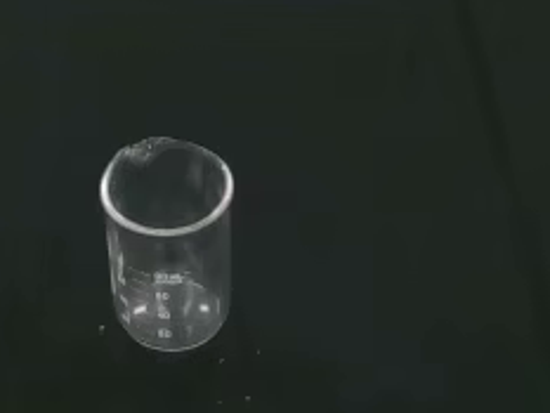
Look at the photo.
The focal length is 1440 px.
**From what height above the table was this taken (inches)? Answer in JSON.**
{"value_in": 19.6}

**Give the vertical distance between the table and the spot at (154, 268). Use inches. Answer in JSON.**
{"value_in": 2.1}

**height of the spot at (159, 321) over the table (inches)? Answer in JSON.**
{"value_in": 0.8}

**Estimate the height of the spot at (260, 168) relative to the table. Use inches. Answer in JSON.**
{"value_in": 0.0}

